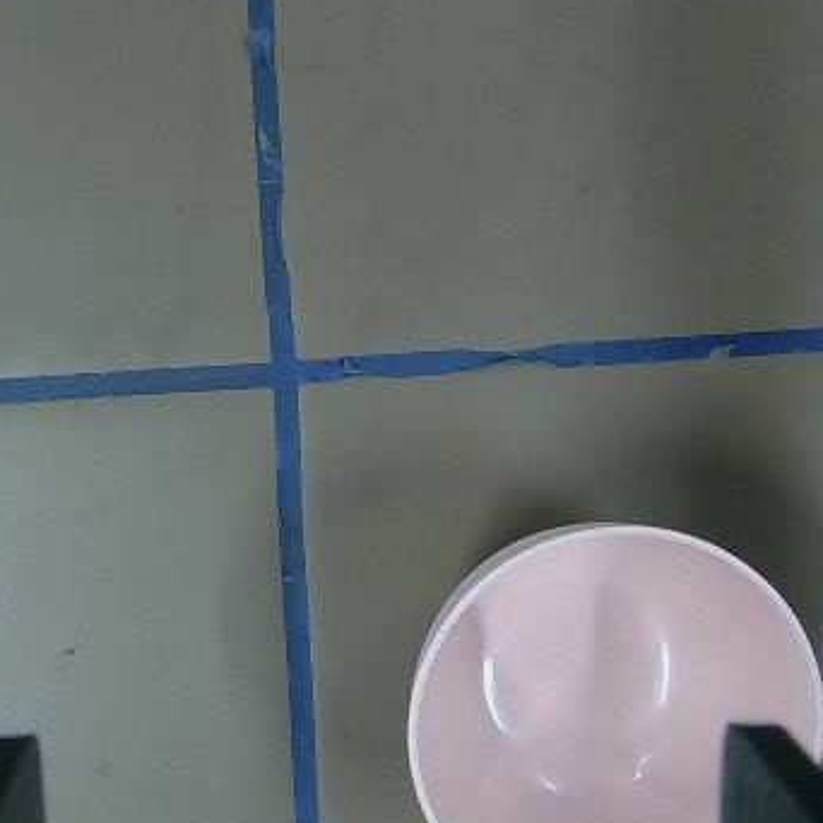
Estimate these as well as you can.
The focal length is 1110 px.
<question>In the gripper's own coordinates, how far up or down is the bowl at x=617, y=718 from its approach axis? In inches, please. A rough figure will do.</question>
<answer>5 inches down.</answer>
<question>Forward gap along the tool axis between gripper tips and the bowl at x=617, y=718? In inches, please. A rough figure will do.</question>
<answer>11 inches.</answer>
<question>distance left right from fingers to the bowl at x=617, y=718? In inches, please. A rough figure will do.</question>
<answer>5 inches right.</answer>
